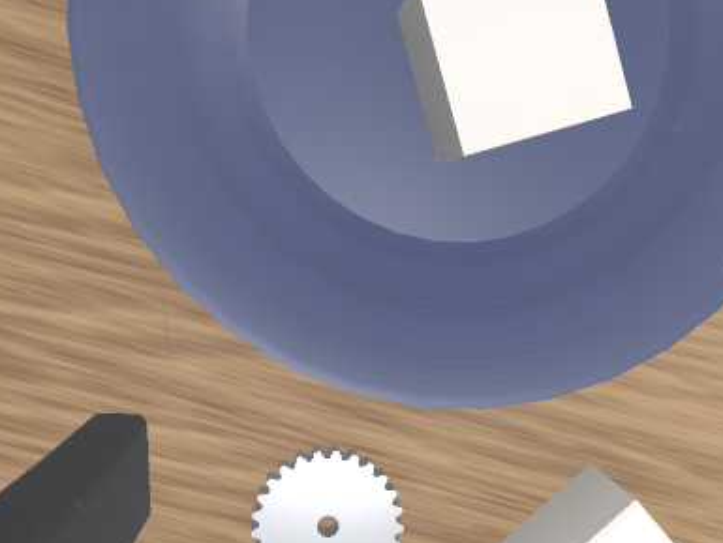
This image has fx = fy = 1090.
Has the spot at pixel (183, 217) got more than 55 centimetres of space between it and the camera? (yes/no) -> No
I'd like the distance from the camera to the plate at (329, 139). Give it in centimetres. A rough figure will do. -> 28 centimetres
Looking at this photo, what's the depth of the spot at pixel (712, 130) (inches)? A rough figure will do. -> 11 inches
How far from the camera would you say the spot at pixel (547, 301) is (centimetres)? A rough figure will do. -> 28 centimetres
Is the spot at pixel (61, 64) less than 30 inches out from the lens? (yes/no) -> Yes
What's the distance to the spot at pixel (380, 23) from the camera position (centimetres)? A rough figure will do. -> 28 centimetres
